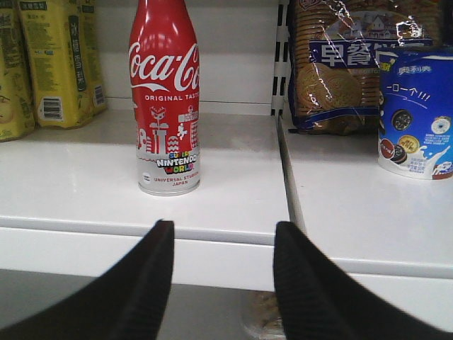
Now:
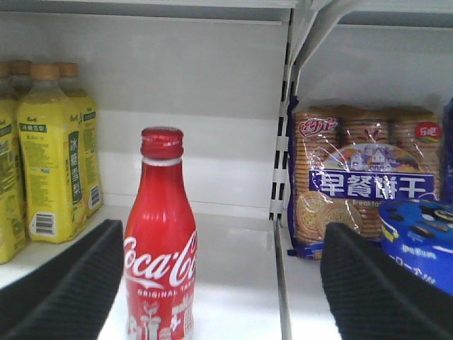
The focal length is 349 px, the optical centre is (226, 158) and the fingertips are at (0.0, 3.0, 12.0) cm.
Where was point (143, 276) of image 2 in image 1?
[149, 78]
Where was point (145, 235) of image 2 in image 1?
[148, 37]
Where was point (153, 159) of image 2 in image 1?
out of view
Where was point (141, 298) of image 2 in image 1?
[149, 103]
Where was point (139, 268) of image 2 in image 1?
[145, 70]
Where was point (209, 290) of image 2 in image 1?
[214, 150]
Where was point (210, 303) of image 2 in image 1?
[215, 157]
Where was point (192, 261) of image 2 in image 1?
[195, 72]
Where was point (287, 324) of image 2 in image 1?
[287, 168]
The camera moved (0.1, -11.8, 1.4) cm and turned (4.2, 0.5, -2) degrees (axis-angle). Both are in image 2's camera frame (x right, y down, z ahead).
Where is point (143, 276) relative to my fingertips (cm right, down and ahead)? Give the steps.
Match in image 1: (149, 78)
Lens distortion: small
With the camera's turn undone = (149, 78) rotated by (-4.2, -0.5, 2) degrees = (149, 102)
Parallax in y = 102 - 276 = -174 px
Pixels from centre = 102 - 158 = -56 px
Depth = (focal length * move down - pixels from centre * move ahead) / parallax = (349 * (-11.8) - (-56) * 1.4) / (-174) = (-4118.2 - (-78.4)) / (-174) = -4039.8 / (-174) = 23.2 cm
Right of the camera = (x - centre x) * depth / focal length = (143 - 226) * 23.2 / 349 = -5.5 cm
Down from the camera = (y - centre y) * depth / focal length = (276 - 158) * 23.2 / 349 = 7.8 cm
From the fingertips = (right, down, depth) - fingertips = (-5.5, 7.8, 23.2) - (0.0, 3.0, 12.0) = (-5.5, 4.8, 11.2) cm
Between the fingers? no
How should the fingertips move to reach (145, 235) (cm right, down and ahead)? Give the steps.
Match in image 1: (148, 37)
Lens distortion: small
With the camera's turn undone = (148, 37) rotated by (-4.2, -0.5, 2) degrees = (150, 62)
Parallax in y = 62 - 235 = -173 px
Pixels from centre = 62 - 158 = -96 px
Depth = (focal length * move down - pixels from centre * move ahead) / parallax = (349 * (-11.8) - (-96) * 1.4) / (-173) = (-4118.2 - (-134.4)) / (-173) = -3983.8 / (-173) = 23.0 cm
Right of the camera = (x - centre x) * depth / focal length = (145 - 226) * 23.0 / 349 = -5.3 cm
Down from the camera = (y - centre y) * depth / focal length = (235 - 158) * 23.0 / 349 = 5.1 cm
From the fingertips = (right, down, depth) - fingertips = (-5.3, 5.1, 23.0) - (0.0, 3.0, 12.0) = (-5.3, 2.1, 11.0) cm
Between the fingers? no
